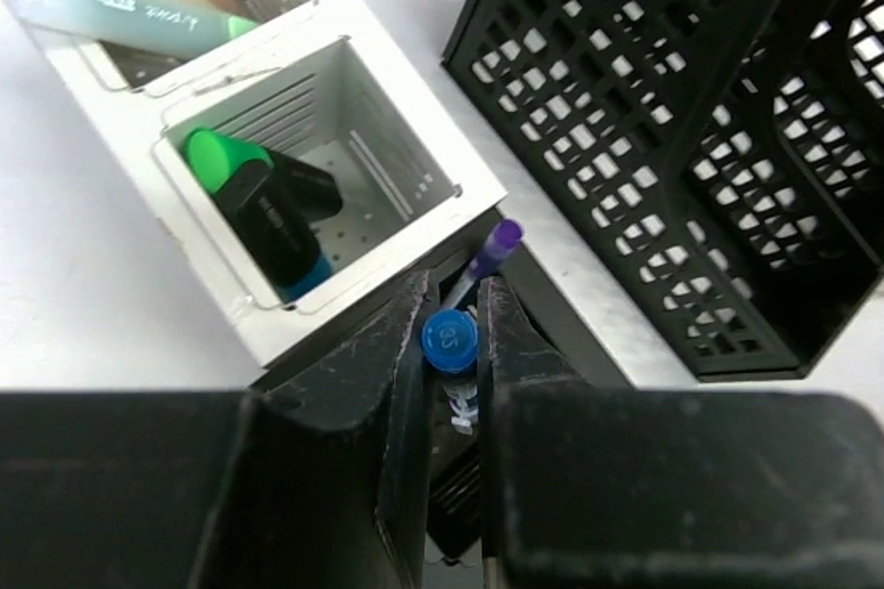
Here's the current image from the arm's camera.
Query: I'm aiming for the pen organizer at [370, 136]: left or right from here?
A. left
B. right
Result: A. left
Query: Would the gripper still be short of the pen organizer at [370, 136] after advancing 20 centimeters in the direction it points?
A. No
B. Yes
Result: A. No
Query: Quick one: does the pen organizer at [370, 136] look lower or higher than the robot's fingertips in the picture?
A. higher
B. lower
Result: A. higher
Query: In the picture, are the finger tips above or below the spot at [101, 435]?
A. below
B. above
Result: B. above
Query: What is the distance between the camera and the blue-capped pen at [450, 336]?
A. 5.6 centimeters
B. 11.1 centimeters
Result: B. 11.1 centimeters
